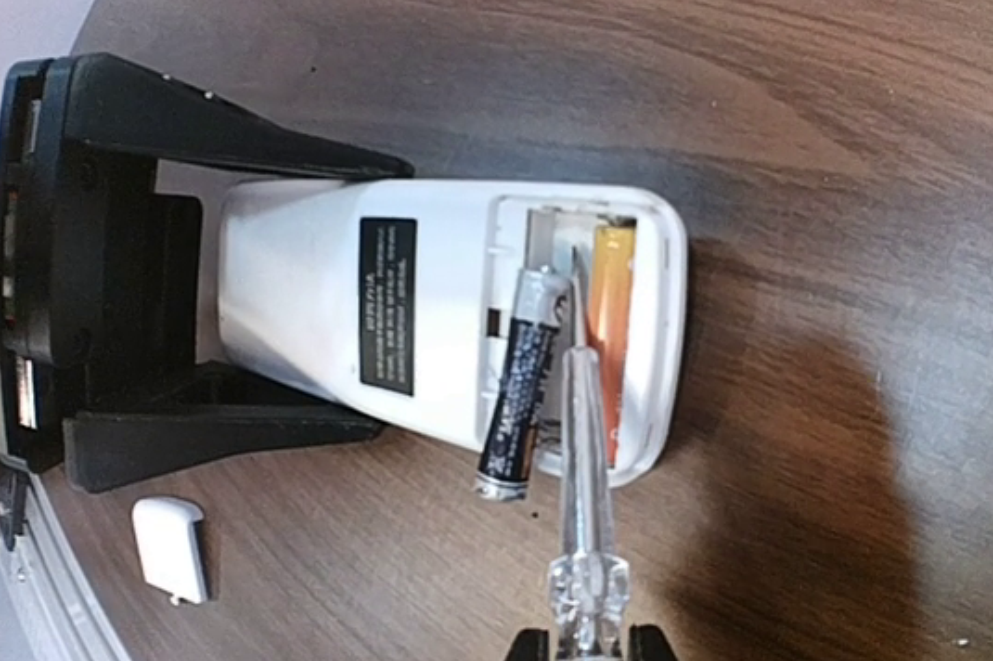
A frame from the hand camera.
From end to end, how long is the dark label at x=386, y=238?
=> around 1.4 in
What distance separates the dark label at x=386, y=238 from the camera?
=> around 4.9 in
